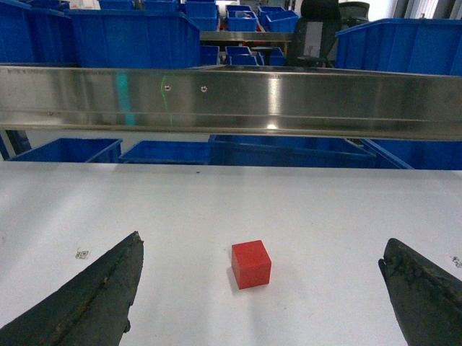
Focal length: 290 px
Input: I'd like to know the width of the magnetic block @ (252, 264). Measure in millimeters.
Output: About 44 millimeters
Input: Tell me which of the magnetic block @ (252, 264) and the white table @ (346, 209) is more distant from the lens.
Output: The white table
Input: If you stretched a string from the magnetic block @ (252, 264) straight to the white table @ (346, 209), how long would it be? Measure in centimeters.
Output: About 22 centimeters
